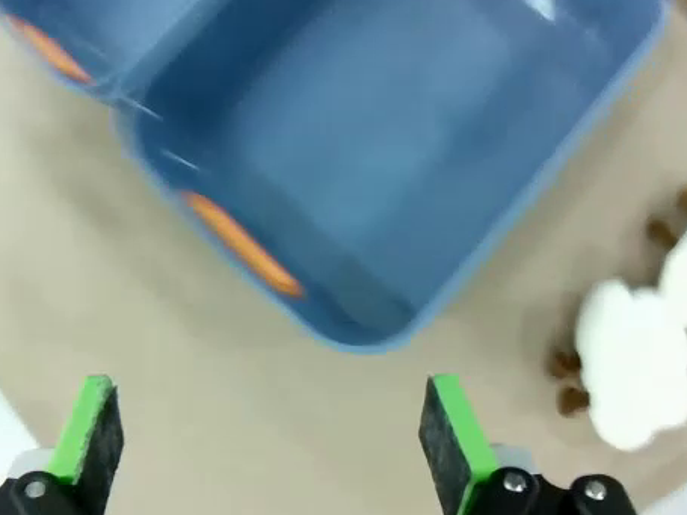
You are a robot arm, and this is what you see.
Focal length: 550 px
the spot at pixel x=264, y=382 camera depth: 0.35 meters.
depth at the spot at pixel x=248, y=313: 0.36 meters.
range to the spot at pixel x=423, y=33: 0.35 meters.
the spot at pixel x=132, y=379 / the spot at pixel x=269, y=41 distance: 0.26 meters.
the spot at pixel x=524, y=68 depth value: 0.34 meters.
